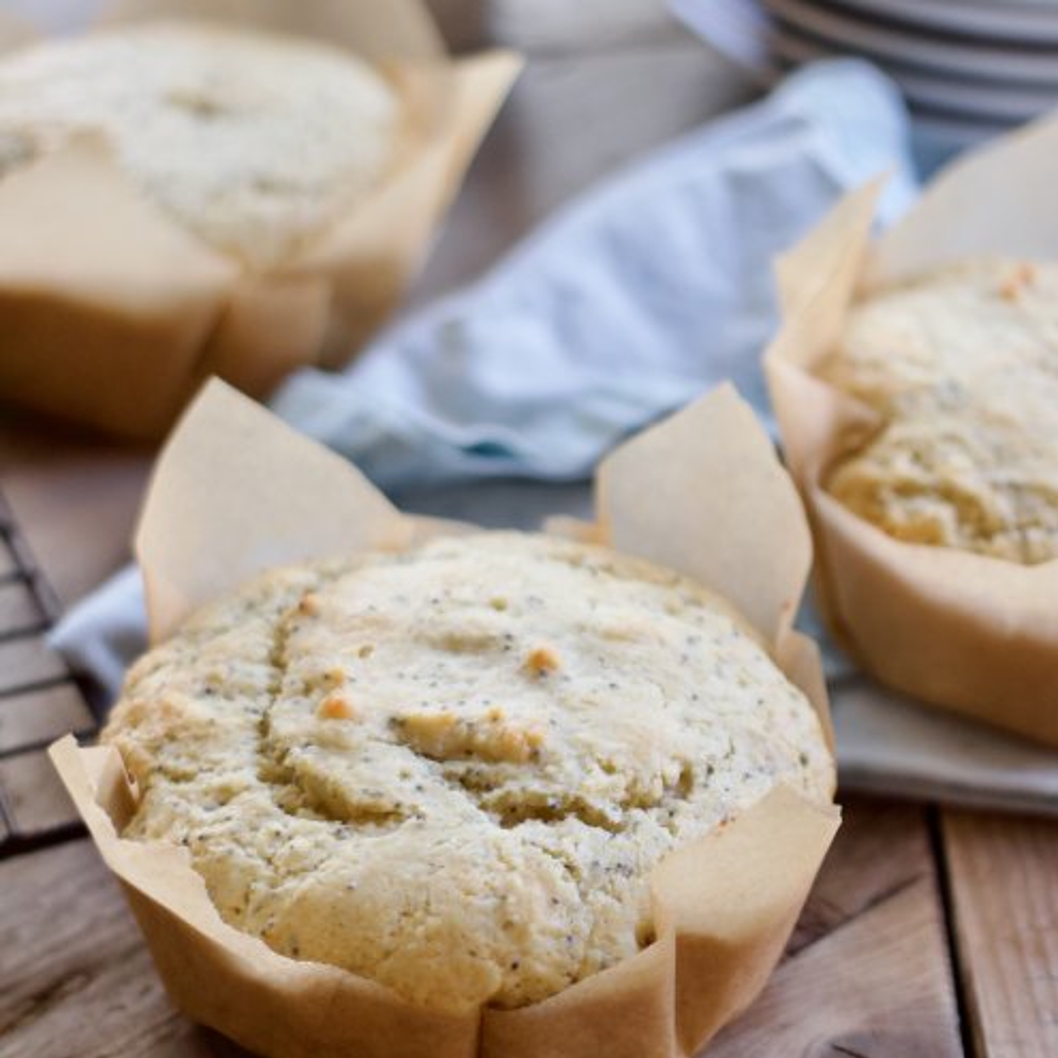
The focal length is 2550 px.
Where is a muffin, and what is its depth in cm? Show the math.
Pixel: (456, 757)
Endpoints: (135, 783), (821, 732)
Size in pixels = sqrt((821 - 135)**2 + (783 - 732)**2) = 688 px
True size ~ 9.4 cm
Distance from the camera = focal length * true size / size in pixels = 2550 * 9.4 / 688 = 34.8 cm
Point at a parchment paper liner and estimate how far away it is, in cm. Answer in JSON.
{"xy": [699, 890], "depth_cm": 32.5}
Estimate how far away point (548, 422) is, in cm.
46.1
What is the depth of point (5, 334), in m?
0.47
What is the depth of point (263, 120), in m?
0.50
